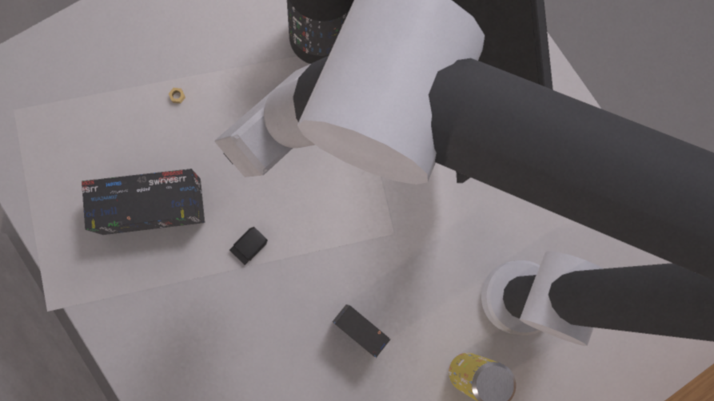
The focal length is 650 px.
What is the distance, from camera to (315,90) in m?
0.346

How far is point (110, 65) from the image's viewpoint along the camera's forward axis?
913mm

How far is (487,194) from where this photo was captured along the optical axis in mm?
929

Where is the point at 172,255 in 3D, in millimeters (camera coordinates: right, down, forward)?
(-251, 75, 881)

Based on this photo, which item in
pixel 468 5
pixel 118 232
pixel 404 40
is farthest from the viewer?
pixel 118 232

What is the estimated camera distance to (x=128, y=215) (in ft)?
2.662

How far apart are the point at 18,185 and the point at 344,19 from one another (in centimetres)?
49.4

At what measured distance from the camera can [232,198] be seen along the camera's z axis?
2.948 ft

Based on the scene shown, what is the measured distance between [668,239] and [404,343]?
0.610 meters

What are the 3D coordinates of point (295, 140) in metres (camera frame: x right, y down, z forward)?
(-0.043, -0.042, 0.451)

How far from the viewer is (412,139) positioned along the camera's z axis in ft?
1.058

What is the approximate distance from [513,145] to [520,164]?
10 mm

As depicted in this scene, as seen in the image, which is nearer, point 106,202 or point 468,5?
point 468,5

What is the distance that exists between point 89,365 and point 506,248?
3.769ft

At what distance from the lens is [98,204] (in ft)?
2.659

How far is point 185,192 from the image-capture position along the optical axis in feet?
2.694

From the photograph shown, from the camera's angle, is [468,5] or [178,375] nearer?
[468,5]

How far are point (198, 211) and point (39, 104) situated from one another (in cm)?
28.1

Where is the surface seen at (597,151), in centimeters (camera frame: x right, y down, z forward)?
(11.6, -2.4, 31.2)

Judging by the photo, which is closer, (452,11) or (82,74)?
(452,11)

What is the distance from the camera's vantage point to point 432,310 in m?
0.899

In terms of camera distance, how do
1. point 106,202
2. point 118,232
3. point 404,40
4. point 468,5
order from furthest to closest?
point 118,232 > point 106,202 > point 468,5 > point 404,40

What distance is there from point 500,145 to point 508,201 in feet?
2.057
